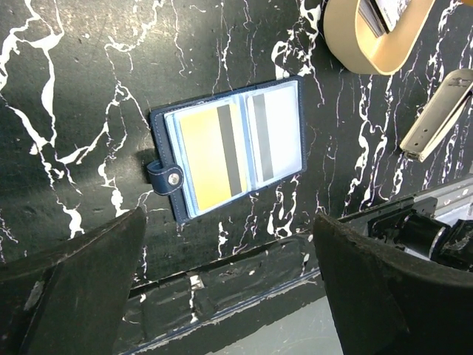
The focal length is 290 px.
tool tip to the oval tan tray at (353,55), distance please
roughly 22.1cm

